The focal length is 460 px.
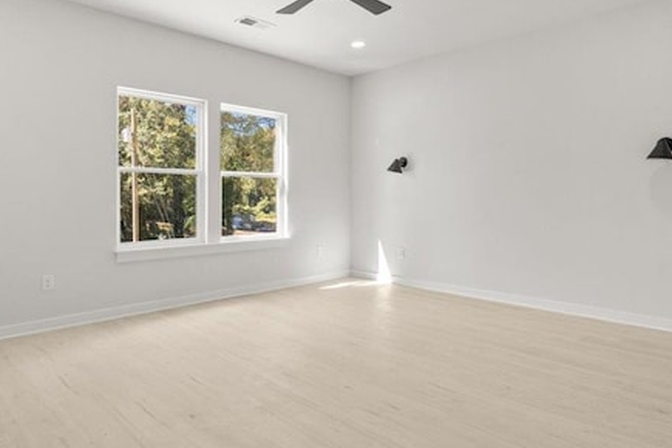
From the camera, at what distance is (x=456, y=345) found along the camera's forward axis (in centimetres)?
357

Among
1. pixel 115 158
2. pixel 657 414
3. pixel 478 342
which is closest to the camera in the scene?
pixel 657 414

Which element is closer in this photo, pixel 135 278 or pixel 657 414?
pixel 657 414

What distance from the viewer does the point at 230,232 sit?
17.7 feet

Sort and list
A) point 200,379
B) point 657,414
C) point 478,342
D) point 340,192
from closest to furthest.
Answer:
point 657,414 < point 200,379 < point 478,342 < point 340,192

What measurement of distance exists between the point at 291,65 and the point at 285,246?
7.53 ft

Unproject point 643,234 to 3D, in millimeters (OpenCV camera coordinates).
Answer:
(2708, 84, 3934)

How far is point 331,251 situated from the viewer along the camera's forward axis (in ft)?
20.9

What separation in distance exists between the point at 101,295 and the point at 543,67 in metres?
4.83

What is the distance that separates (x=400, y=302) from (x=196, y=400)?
2.75 meters

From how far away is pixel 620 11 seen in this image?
12.9ft

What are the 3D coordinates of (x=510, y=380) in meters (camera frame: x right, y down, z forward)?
(1.09, 0.97, 2.88)

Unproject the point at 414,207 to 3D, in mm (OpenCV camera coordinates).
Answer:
(999, -213, 5724)

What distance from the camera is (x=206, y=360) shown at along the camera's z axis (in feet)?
10.8

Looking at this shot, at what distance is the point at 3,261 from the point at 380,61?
439cm

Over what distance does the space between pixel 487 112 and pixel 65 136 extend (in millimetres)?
4172

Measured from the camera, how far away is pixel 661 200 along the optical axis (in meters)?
3.82

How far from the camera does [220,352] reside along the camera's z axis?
3.46 meters

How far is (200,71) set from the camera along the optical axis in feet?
16.1

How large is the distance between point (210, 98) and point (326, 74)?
1.81 metres

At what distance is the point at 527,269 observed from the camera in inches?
186

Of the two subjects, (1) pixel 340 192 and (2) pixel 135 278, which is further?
(1) pixel 340 192

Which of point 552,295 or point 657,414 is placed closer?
point 657,414
